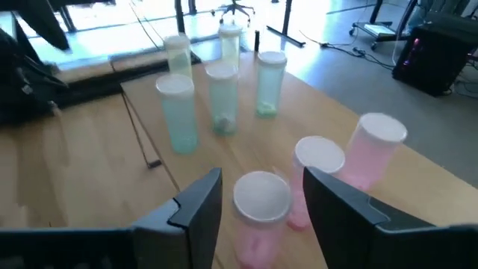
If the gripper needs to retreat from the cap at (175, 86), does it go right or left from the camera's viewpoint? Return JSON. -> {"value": "right"}
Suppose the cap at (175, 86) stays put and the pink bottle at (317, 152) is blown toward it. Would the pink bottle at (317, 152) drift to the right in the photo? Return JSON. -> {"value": "no"}
